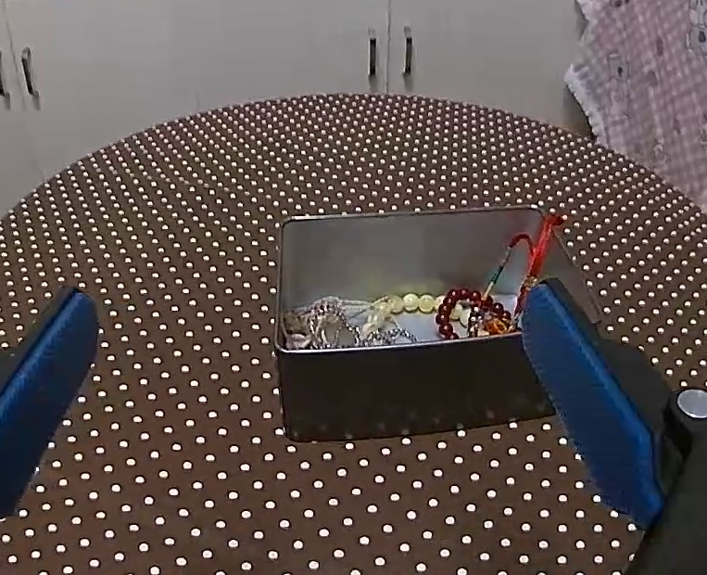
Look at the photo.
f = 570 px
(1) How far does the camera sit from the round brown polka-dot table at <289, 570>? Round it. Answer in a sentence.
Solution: I'd estimate 0.22 metres.
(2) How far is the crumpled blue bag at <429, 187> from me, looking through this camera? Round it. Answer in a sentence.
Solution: I don't see any crumpled blue bag in this image.
